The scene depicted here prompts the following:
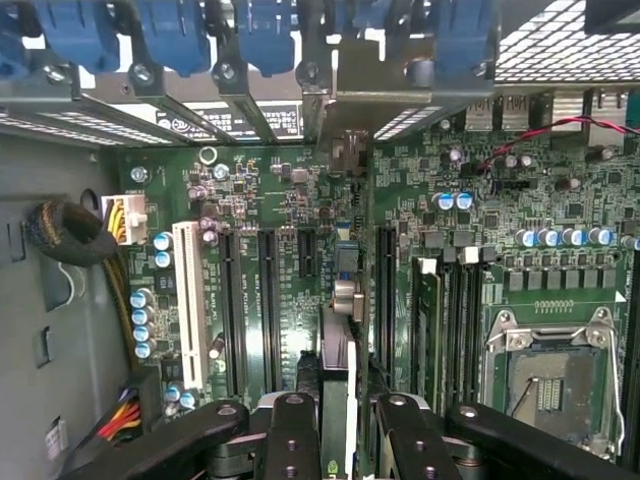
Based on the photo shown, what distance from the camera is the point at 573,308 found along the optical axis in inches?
8.75

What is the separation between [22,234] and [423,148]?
18.1 cm

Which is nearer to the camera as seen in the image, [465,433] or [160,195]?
[465,433]

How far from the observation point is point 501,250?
217mm

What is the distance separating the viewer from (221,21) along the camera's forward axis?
0.09 metres

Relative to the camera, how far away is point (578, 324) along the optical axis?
22.3 cm

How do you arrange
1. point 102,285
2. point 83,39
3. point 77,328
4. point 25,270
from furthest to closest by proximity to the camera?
point 102,285
point 77,328
point 25,270
point 83,39

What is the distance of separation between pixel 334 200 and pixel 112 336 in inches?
5.33

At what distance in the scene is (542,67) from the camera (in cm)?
14.9

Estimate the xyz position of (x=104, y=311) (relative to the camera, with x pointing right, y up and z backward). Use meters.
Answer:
(-0.109, -0.036, -0.200)

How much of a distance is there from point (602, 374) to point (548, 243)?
0.292 ft

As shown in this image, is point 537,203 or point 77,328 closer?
point 77,328

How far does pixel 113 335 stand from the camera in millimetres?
207

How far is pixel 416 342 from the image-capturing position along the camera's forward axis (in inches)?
8.61

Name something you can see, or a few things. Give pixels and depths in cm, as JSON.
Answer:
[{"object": "motherboard", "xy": [279, 198], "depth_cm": 21.0}, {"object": "gpu", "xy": [341, 321], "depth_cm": 14.9}, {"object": "CPU socket", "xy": [548, 376], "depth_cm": 22.4}]

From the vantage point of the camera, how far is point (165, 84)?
0.10 metres

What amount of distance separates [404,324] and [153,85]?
17.1 cm

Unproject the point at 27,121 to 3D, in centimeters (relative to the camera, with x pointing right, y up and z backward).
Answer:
(-8.8, 3.6, -11.9)
